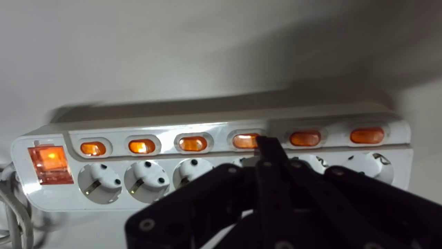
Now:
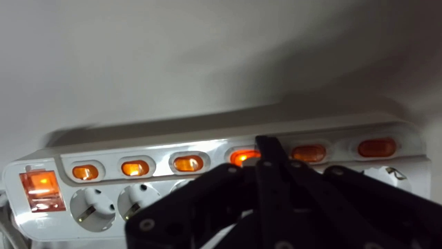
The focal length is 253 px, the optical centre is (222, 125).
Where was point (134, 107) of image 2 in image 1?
[139, 87]
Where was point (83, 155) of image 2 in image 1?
[90, 132]
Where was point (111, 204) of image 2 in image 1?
[116, 179]
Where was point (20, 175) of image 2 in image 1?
[28, 149]
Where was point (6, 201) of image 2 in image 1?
[11, 173]
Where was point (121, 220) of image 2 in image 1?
[127, 194]
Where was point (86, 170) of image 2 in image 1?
[94, 146]
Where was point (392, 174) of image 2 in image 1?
[378, 159]
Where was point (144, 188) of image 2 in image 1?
[148, 165]
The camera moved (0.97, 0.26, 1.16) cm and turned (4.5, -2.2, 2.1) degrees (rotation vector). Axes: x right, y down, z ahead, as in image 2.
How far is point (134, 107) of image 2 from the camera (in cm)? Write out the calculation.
In image 1: (139, 87)
Lens distortion: small
Corrected for the turn = (139, 87) rotated by (-4.5, 2.2, -2.1) degrees = (149, 110)
Shift in x = 149 − 134 = 15 px
Pixels from centre = 149 − 222 = -73 px
Depth = (focal length × move right − pixels from centre × move ahead) / shift = (253 × 0.97 − (-73) × 1.16) / 15 = (245.41 − (-84.68)) / 15 = 330.09 / 15 = 22.0 cm
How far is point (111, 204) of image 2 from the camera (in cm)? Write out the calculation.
In image 1: (116, 179)
Lens distortion: small
Corrected for the turn = (116, 179) rotated by (-4.5, 2.2, -2.1) degrees = (128, 203)
Shift in x = 128 − 111 = 17 px
Pixels from centre = 128 − 222 = -94 px
Depth = (focal length × move right − pixels from centre × move ahead) / shift = (253 × 0.97 − (-94) × 1.16) / 17 = (245.41 − (-109.04)) / 17 = 354.45 / 17 = 20.8 cm
